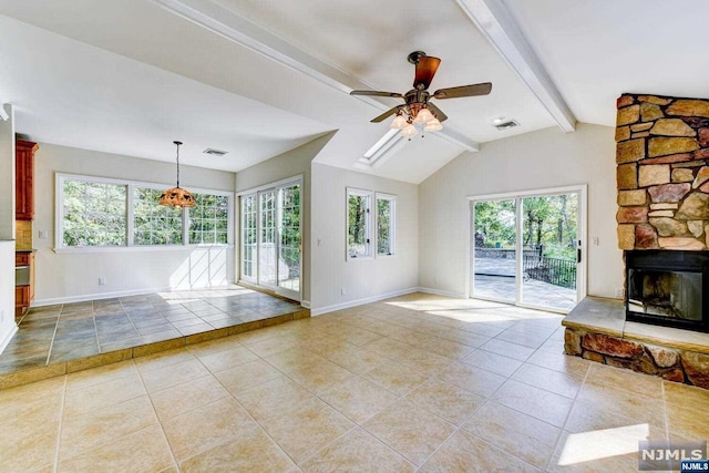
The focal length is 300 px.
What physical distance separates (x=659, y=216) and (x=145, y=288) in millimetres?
7907

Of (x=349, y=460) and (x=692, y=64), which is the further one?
(x=692, y=64)

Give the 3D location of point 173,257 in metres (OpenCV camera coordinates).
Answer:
(-3.73, 0.43, 6.25)

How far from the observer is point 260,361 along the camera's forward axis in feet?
10.4

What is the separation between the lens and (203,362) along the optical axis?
315cm

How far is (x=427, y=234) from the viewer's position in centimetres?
678

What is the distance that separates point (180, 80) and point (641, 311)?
547cm

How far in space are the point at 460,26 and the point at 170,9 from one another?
2.18 metres

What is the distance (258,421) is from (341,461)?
0.72m

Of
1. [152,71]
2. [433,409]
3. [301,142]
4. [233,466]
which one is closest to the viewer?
[233,466]

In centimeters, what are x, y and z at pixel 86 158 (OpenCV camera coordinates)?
(-466, -135, 529)

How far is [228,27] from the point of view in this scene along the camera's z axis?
231 centimetres

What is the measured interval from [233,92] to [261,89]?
1.05 ft

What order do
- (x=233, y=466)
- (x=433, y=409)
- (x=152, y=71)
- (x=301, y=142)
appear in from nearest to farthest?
(x=233, y=466), (x=433, y=409), (x=152, y=71), (x=301, y=142)

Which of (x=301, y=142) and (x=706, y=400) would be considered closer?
(x=706, y=400)

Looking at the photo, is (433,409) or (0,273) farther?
(0,273)

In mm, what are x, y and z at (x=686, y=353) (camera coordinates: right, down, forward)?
(2965, 1049, 2713)

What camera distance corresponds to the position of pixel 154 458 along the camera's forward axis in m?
1.82

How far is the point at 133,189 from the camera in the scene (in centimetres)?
581

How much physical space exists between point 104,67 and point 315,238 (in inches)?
124

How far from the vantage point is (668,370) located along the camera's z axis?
2783mm

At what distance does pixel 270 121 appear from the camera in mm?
4094

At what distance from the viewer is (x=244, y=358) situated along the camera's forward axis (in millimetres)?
3264
